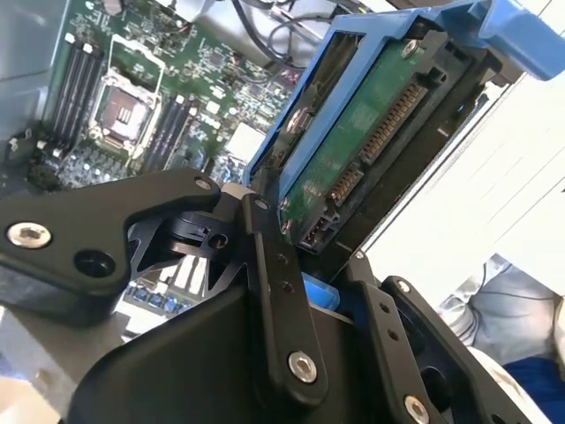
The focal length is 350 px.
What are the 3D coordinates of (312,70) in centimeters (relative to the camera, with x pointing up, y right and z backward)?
(7.1, 1.6, -17.7)

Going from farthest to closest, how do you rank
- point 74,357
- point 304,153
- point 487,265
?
point 487,265 > point 304,153 > point 74,357

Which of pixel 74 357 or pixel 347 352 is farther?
pixel 347 352

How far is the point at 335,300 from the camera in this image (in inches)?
4.39

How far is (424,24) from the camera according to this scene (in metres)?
0.099

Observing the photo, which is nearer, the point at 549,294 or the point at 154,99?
the point at 154,99

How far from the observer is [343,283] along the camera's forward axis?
0.114 metres

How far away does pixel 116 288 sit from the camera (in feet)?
0.216

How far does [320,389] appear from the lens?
0.065m

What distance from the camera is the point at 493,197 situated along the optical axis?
56.3cm

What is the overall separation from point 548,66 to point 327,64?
0.099 m

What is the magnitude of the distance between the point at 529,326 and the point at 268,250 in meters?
1.172

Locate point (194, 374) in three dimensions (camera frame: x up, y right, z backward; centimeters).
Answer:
(-3.0, -1.6, -6.3)

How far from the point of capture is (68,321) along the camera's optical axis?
6.4 centimetres

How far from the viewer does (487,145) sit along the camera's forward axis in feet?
1.693

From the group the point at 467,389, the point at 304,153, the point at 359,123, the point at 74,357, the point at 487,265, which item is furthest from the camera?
the point at 487,265

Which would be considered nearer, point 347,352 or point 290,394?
point 290,394

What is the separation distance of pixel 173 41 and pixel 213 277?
403 millimetres

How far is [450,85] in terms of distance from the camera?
0.093 m

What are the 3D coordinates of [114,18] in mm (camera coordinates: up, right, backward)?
(227, -198, -411)

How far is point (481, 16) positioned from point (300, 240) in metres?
0.078

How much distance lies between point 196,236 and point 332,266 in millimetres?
46

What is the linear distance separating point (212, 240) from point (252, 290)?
1.28 inches
